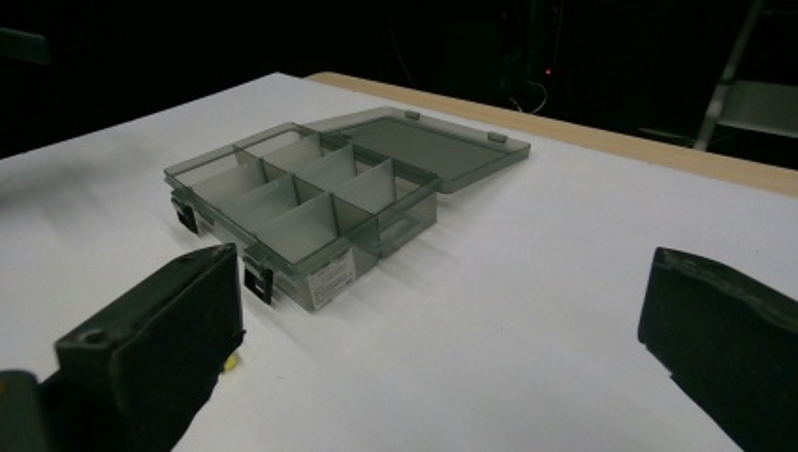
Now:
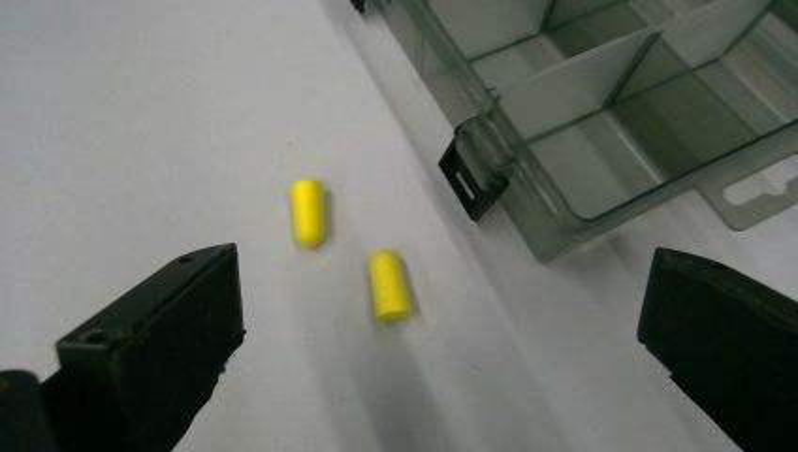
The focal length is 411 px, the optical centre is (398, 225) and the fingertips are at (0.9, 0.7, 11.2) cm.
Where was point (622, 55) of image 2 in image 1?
[322, 207]
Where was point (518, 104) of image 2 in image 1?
[274, 239]
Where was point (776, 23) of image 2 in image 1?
[401, 182]
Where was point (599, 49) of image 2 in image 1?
[303, 205]
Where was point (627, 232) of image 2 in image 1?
[359, 286]
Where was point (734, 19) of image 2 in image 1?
[380, 183]
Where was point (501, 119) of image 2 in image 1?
[261, 245]
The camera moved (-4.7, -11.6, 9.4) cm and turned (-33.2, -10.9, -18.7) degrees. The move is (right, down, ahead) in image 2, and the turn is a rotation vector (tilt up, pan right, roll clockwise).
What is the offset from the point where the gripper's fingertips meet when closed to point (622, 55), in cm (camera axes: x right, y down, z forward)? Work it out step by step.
Same point in image 1: (322, 207)
Lens distortion: small
Without the rotation = (322, 207) rotated by (33.2, 10.9, 18.7) degrees = (451, -81)
Parallax in x = 451 - 622 = -171 px
Pixels from centre = 451 - 398 = 53 px
Depth = (focal length × move right - pixels from centre × move ahead) / parallax = (411 × (-4.7) - 53 × 9.4) / (-171) = (-1931.7 - 498.2) / (-171) = -2429.9 / (-171) = 14.2 cm
Right of the camera = (x - centre x) × depth / focal length = (622 - 398) × 14.2 / 411 = 7.7 cm
Down from the camera = (y - centre y) × depth / focal length = (55 - 225) × 14.2 / 411 = -5.9 cm
From the fingertips = (right, down, depth) - fingertips = (7.7, -5.9, 14.2) - (0.9, 0.7, 11.2) = (6.8, -6.6, 3.0) cm
Between the fingers? no
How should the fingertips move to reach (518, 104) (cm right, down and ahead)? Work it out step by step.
Same point in image 1: (274, 239)
Lens distortion: small
Without the rotation = (274, 239) rotated by (33.2, 10.9, 18.7) degrees = (387, -52)
Parallax in y = -52 - 104 = -156 px
Pixels from centre = -52 - 225 = -277 px
Depth = (focal length × move down - pixels from centre × move ahead) / parallax = (411 × (-11.6) - (-277) × 9.4) / (-156) = (-4767.6 - (-2603.8)) / (-156) = -2163.8 / (-156) = 13.9 cm
Right of the camera = (x - centre x) × depth / focal length = (518 - 398) × 13.9 / 411 = 4.1 cm
Down from the camera = (y - centre y) × depth / focal length = (104 - 225) × 13.9 / 411 = -4.1 cm
From the fingertips = (right, down, depth) - fingertips = (4.1, -4.1, 13.9) - (0.9, 0.7, 11.2) = (3.2, -4.8, 2.7) cm
Between the fingers? no
